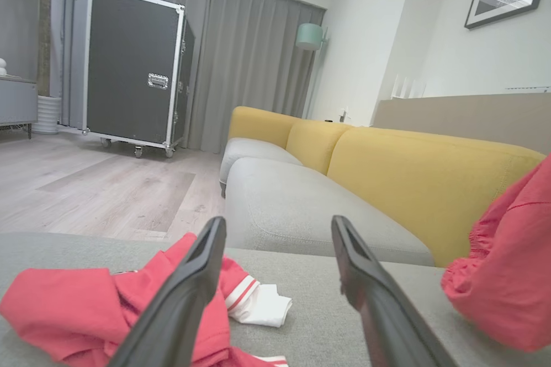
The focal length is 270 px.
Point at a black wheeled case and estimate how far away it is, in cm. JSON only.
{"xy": [133, 70], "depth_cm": 216.7}
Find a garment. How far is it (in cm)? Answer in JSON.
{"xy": [535, 258], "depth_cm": 25.7}
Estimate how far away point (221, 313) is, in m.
0.23
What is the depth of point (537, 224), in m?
0.25
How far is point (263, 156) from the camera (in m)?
1.80
